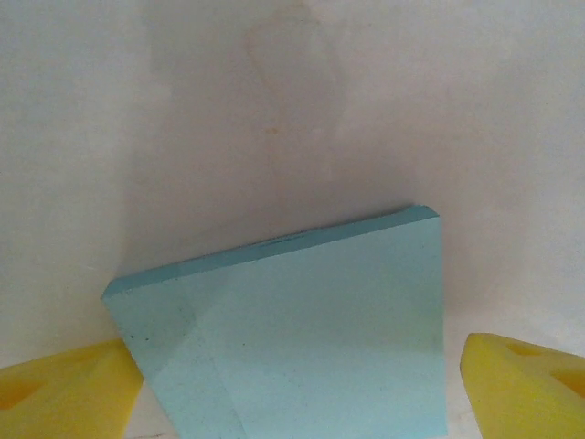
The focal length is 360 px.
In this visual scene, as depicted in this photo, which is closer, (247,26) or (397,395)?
(247,26)

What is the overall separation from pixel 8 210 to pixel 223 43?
0.055 m

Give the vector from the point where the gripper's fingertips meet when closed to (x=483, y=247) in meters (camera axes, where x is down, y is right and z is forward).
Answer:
(-0.027, 0.050, 0.002)

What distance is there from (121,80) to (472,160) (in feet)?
0.253

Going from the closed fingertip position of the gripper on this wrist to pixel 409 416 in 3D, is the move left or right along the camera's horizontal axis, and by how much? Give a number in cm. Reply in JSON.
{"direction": "right", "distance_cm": 3.4}

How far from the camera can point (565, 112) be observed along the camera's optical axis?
0.083 m

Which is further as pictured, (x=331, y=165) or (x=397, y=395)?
(x=397, y=395)

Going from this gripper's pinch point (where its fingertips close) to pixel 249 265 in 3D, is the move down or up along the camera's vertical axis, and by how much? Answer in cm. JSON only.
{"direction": "up", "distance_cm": 2.5}

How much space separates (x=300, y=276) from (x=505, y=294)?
0.065 metres

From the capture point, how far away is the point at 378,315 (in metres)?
0.089

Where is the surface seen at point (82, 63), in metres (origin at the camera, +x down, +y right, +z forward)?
(-0.028, -0.038, 0.064)

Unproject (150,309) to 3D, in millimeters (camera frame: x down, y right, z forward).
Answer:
(20, -31, 79)

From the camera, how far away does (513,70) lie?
0.077 meters

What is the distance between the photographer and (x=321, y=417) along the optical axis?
10.3cm

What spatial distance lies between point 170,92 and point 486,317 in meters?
0.105

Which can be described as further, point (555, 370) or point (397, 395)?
point (397, 395)

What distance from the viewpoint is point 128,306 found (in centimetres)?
7.8

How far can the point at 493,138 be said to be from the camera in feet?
0.272

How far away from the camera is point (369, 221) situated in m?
0.083

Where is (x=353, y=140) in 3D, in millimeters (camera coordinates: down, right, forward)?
(-17, 13, 78)

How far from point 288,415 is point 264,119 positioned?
3.15 inches

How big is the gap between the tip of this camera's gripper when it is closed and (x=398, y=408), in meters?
0.039

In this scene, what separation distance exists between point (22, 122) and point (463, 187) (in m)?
0.095

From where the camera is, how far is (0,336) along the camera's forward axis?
83 millimetres

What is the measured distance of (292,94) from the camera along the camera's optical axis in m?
0.072
